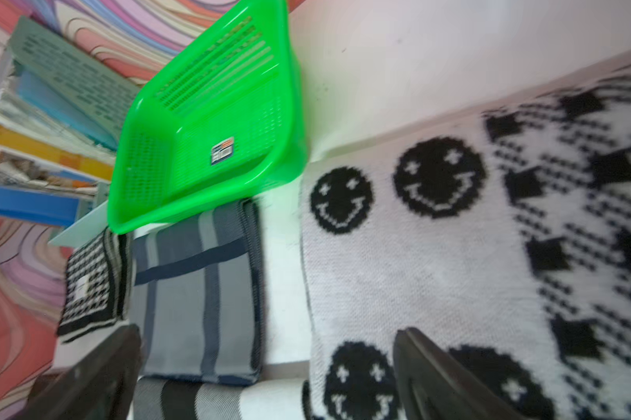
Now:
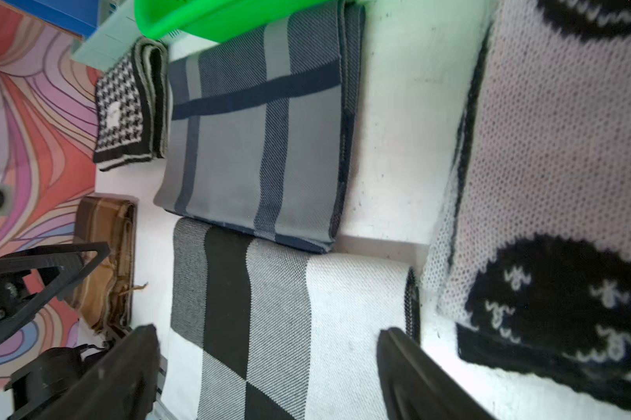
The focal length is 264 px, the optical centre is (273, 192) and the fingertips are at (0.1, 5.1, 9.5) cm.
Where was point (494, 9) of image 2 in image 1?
[300, 218]
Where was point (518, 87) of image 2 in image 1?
[317, 258]
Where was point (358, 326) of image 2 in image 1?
out of view
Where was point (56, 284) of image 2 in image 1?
out of view
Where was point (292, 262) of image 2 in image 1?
[229, 400]
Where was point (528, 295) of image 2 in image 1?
[349, 384]
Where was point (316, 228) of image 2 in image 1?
[242, 363]
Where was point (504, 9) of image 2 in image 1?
[303, 218]
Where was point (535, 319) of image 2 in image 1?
[354, 400]
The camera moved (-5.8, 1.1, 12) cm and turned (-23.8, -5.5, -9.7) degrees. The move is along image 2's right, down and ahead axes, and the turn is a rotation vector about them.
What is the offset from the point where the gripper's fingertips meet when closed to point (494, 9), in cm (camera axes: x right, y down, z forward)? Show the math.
Match in image 1: (300, 218)
Lens distortion: small
Corrected for the turn = (300, 218) rotated by (23.8, 5.5, 9.7) degrees = (333, 112)
Disparity in x = 333 − 494 = -161 px
Pixels from centre = 333 − 273 = 60 px
Depth = (focal length × move right − pixels from centre × move ahead) ÷ disparity = (264 × (-5.8) − 60 × 12) ÷ (-161) = (-1531.2 − 720) ÷ (-161) = -2251.2 ÷ (-161) = 14.0 cm
Right of the camera ≈ 11.8 cm
Down from the camera ≈ -9.1 cm
Offset = (right, down, depth) − fingertips = (11.8, -9.1, 14.0) − (0.1, 5.1, 9.5) = (11.7, -14.2, 4.5) cm
Between the fingers? no
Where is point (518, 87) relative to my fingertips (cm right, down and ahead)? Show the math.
Match in image 1: (317, 258)
Lens distortion: small
Corrected for the turn = (317, 258) rotated by (23.8, 5.5, 9.7) degrees = (340, 156)
Disparity in x = 340 − 518 = -178 px
Pixels from centre = 340 − 273 = 67 px
Depth = (focal length × move right − pixels from centre × move ahead) ÷ disparity = (264 × (-5.8) − 67 × 12) ÷ (-178) = (-1531.2 − 804) ÷ (-178) = -2335.2 ÷ (-178) = 13.1 cm
Right of the camera ≈ 12.3 cm
Down from the camera ≈ -4.9 cm
Offset = (right, down, depth) − fingertips = (12.3, -4.9, 13.1) − (0.1, 5.1, 9.5) = (12.2, -10.0, 3.6) cm
Between the fingers? no
